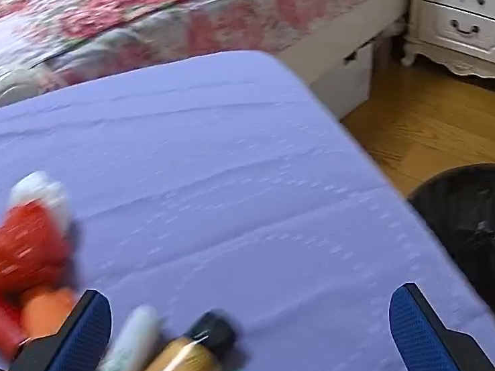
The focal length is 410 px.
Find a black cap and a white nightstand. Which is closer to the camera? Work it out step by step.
Black cap: pixel (211, 331), depth ~ 16.5 cm
White nightstand: pixel (472, 4), depth ~ 138.1 cm
Depths: 16.5 < 138.1
Closer to the camera: black cap
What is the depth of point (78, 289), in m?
0.205
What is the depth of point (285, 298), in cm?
19.5
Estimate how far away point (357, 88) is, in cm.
144.2
